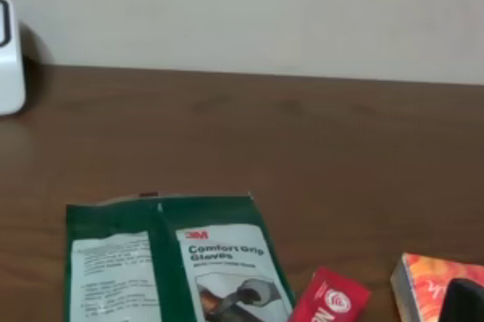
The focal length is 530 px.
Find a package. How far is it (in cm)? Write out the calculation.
Pixel: (179, 297)
Endpoints: (66, 314), (289, 314)
Size in the image = 289 - 66 = 223 px
True size: about 12.6 cm
Depth = focal length * true size / size in the image = 530 * 12.6 / 223 = 29.9 cm
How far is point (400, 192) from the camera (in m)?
0.420
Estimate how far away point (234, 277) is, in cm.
31.7
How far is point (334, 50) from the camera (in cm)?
58.9
